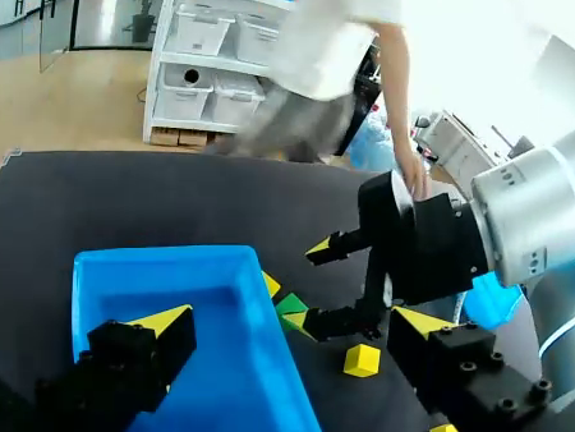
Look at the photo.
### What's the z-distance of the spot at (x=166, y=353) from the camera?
About 3.1 in

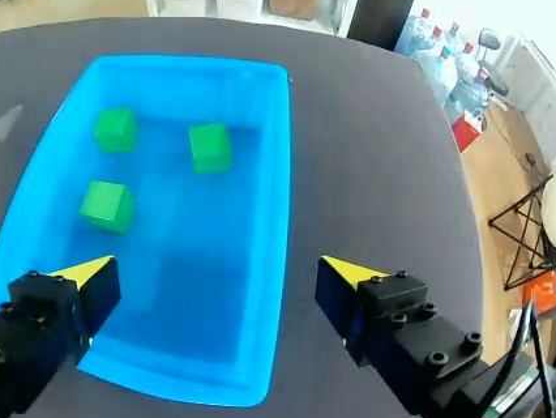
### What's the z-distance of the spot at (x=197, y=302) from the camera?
About 7.2 in

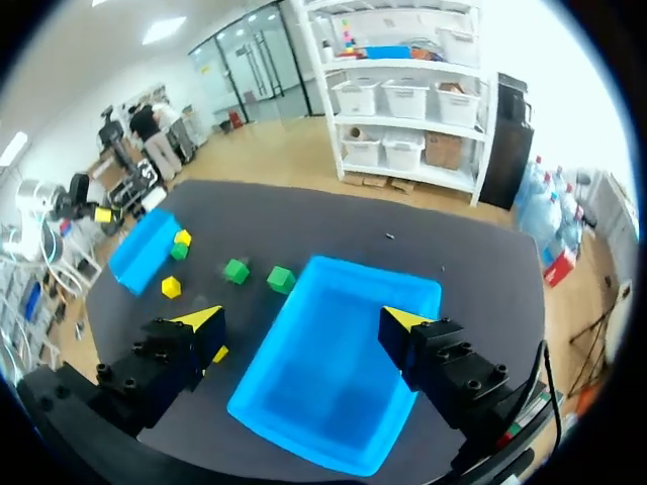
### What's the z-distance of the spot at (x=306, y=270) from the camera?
About 10.5 in

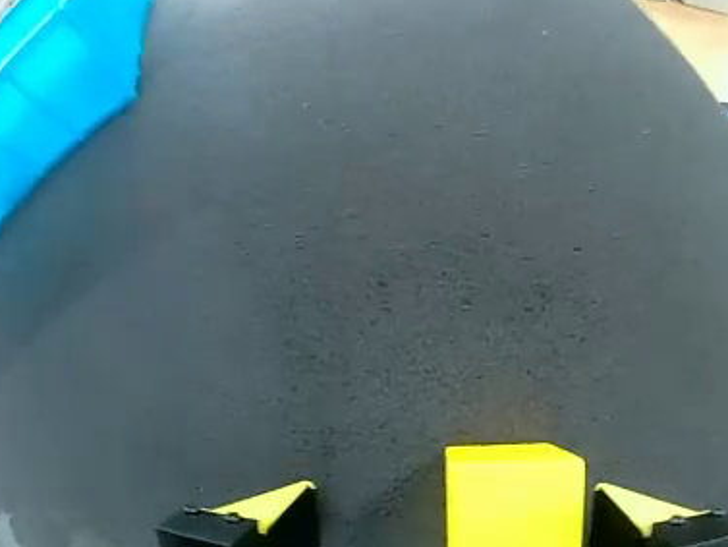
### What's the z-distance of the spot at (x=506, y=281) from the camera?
About 4.4 in

